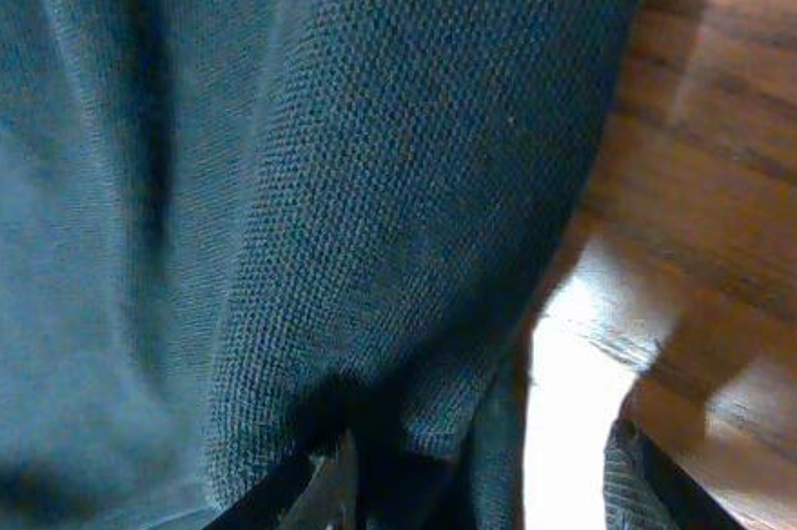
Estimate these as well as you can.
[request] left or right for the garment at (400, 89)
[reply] Left.
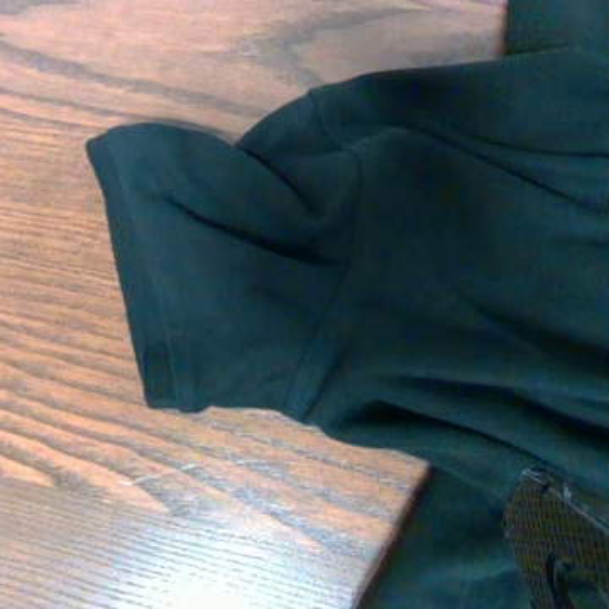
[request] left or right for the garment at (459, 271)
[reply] Right.
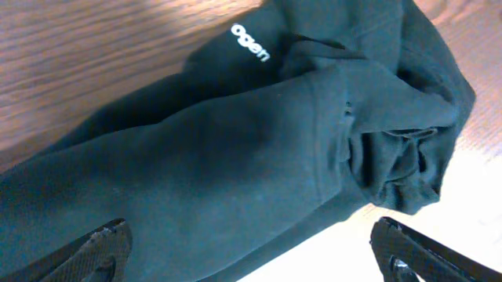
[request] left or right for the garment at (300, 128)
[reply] Right.
